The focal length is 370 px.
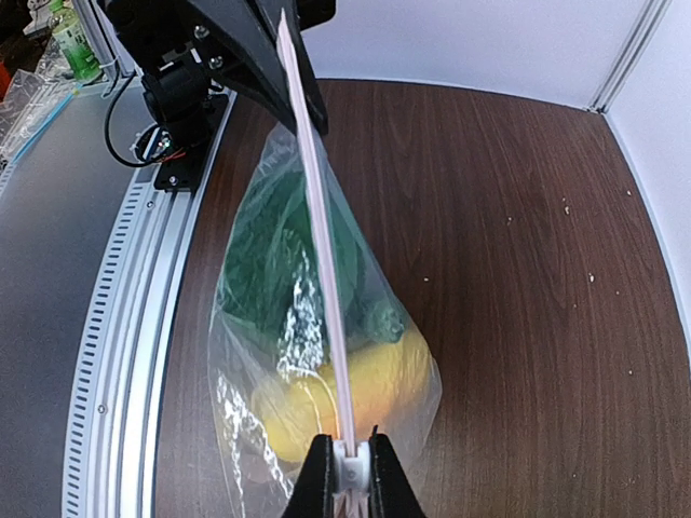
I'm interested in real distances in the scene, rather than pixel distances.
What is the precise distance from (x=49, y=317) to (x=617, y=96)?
1.055 m

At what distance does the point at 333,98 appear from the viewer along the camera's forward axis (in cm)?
55.0

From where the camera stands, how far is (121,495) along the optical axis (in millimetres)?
286

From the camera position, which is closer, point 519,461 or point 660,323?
point 519,461

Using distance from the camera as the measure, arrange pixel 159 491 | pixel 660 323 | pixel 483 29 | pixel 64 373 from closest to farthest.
1. pixel 159 491
2. pixel 64 373
3. pixel 660 323
4. pixel 483 29

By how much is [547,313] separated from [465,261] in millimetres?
122

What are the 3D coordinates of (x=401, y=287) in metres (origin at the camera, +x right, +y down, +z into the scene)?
(0.056, 0.035, 0.410)

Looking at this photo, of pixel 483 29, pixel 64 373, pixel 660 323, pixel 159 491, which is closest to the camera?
pixel 159 491

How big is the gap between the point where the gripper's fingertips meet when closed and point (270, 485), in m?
0.280

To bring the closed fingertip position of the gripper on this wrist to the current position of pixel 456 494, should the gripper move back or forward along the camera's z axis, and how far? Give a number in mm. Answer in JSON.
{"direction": "forward", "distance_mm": 216}

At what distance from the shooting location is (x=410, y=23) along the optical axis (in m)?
0.513

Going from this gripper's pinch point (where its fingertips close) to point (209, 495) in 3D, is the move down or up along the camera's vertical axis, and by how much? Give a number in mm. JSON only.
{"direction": "down", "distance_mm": 189}

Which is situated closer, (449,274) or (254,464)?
(254,464)

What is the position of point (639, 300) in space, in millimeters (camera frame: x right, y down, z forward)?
(409, 62, 405)

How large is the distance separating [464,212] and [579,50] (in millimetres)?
439

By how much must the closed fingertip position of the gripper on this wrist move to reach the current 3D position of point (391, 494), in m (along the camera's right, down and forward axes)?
(0.007, -0.006, -0.029)

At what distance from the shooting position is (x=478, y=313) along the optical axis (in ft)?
1.302

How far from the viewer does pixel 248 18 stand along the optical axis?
100 millimetres

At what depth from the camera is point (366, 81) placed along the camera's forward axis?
576 mm

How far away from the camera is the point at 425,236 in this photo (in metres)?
0.439

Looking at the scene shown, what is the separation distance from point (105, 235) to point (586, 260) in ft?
2.179

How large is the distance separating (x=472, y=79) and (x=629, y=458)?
0.660m

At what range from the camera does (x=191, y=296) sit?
0.397 meters

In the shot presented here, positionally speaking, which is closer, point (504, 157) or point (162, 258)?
point (162, 258)

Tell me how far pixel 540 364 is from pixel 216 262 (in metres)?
0.397

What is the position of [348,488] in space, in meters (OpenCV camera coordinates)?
(-0.001, 0.058, 0.079)

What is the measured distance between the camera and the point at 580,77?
57.1 centimetres
